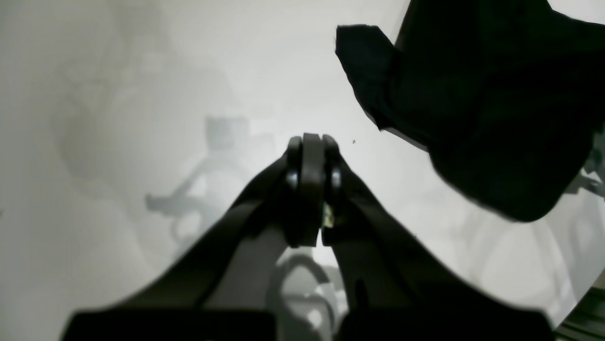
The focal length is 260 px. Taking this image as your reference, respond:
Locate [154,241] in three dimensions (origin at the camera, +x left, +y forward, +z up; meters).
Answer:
(0.152, 0.255, -0.068)

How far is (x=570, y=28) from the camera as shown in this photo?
279mm

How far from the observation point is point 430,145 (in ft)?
0.87

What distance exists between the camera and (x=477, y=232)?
0.861 ft

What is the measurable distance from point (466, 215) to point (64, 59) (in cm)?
45.2

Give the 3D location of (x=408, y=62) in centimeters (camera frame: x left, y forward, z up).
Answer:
(-10.4, 26.4, 11.4)

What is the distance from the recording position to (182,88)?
26.8 centimetres

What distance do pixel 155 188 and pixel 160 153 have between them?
0.04 metres

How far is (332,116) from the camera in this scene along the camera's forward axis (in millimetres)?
270

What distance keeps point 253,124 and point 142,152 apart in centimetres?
11.6

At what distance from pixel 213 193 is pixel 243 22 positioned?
0.19 metres

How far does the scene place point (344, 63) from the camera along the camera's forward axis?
0.896 feet

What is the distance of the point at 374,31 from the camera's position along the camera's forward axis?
0.27m

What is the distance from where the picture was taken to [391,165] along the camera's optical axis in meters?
0.27

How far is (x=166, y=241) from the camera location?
255mm

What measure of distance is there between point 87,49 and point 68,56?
0.85 inches

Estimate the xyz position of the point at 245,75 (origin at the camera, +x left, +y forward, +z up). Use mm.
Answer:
(66, 271, 103)

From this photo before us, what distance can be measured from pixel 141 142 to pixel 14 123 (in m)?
0.14
